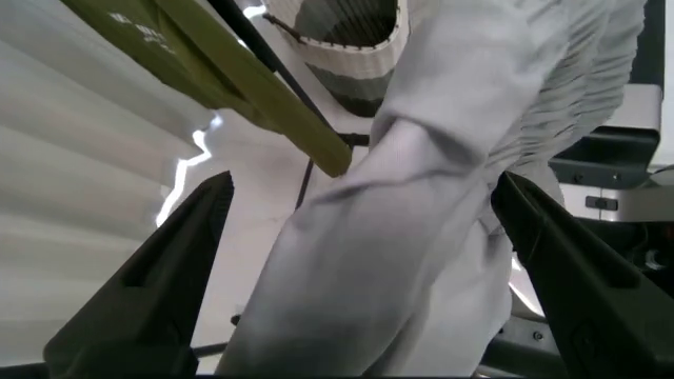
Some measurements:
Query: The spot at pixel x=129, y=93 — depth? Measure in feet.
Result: The spot at pixel x=129, y=93 sits about 4.0 feet away.
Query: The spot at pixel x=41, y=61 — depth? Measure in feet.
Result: The spot at pixel x=41, y=61 sits about 3.2 feet away.
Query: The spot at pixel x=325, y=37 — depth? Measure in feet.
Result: The spot at pixel x=325, y=37 sits about 4.2 feet away.
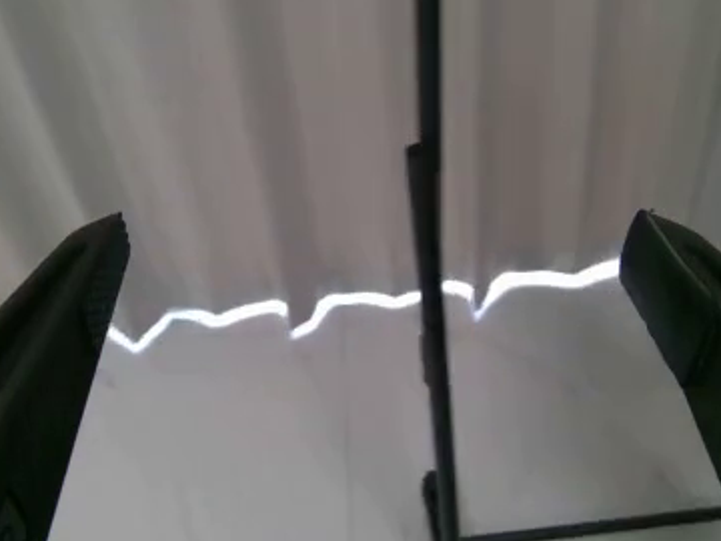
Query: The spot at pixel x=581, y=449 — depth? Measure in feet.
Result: The spot at pixel x=581, y=449 sits about 3.9 feet away.
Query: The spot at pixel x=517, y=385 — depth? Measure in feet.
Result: The spot at pixel x=517, y=385 sits about 4.3 feet away.
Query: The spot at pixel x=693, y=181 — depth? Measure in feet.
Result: The spot at pixel x=693, y=181 sits about 4.5 feet away.
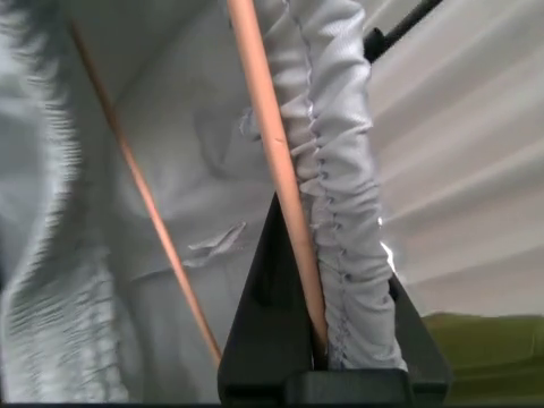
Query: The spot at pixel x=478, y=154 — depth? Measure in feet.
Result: The spot at pixel x=478, y=154 sits about 3.9 feet away.
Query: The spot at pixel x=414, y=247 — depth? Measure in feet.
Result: The spot at pixel x=414, y=247 sits about 4.6 feet away.
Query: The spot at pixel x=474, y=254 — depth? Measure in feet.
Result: The spot at pixel x=474, y=254 sits about 3.9 feet away.
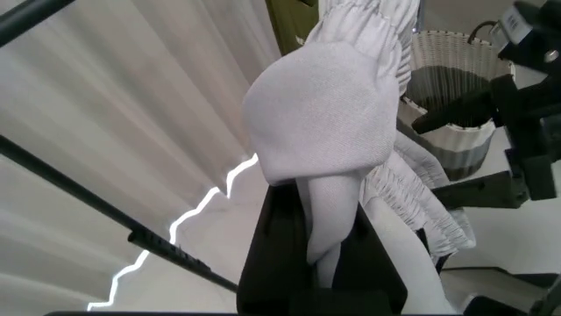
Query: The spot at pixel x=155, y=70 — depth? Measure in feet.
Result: The spot at pixel x=155, y=70 sits about 3.7 feet away.
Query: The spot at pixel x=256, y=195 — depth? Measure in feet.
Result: The spot at pixel x=256, y=195 sits about 4.9 feet away.
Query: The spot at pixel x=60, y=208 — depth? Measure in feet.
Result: The spot at pixel x=60, y=208 sits about 3.8 feet away.
